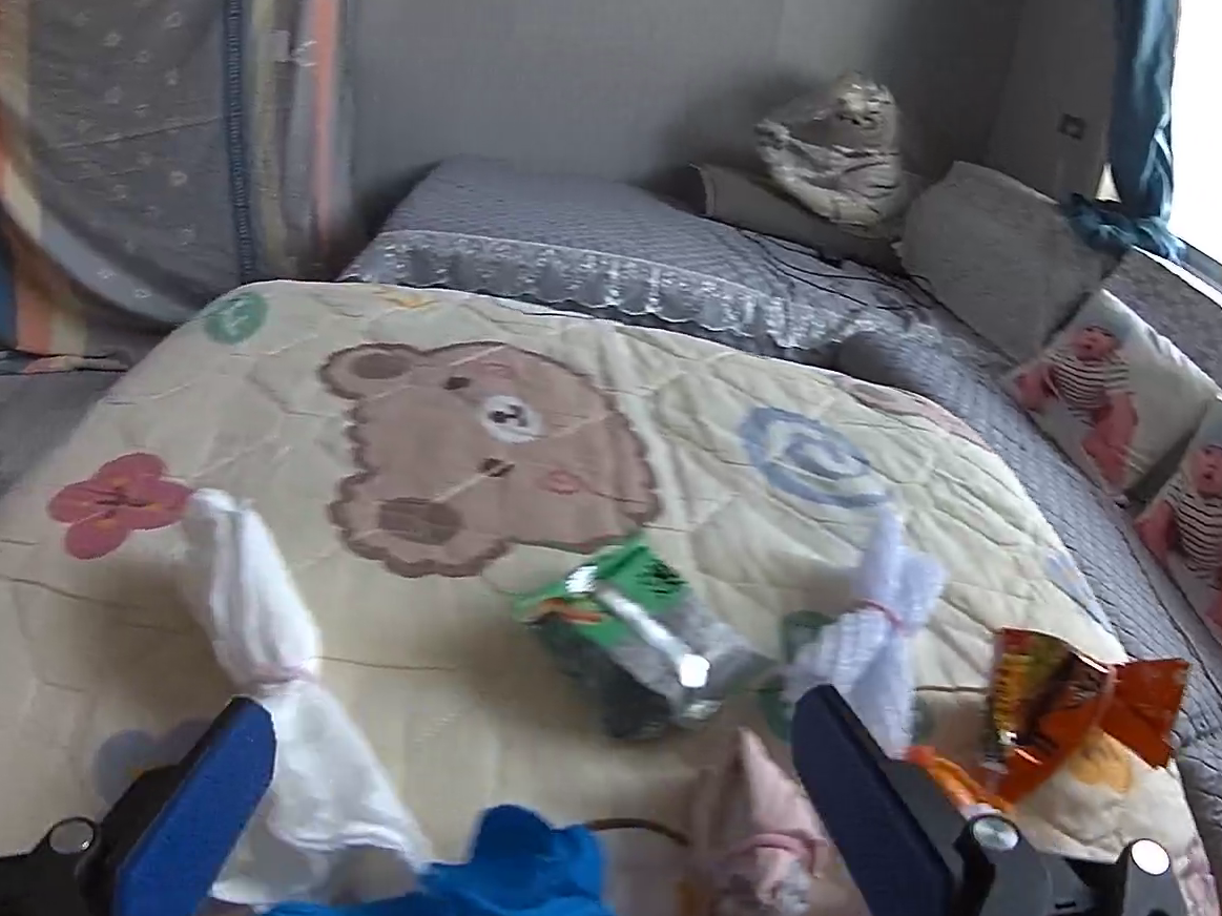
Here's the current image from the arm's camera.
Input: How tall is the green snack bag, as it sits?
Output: 2.6 cm
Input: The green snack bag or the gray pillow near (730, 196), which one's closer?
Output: the green snack bag
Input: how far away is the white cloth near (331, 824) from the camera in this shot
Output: 14.6 cm
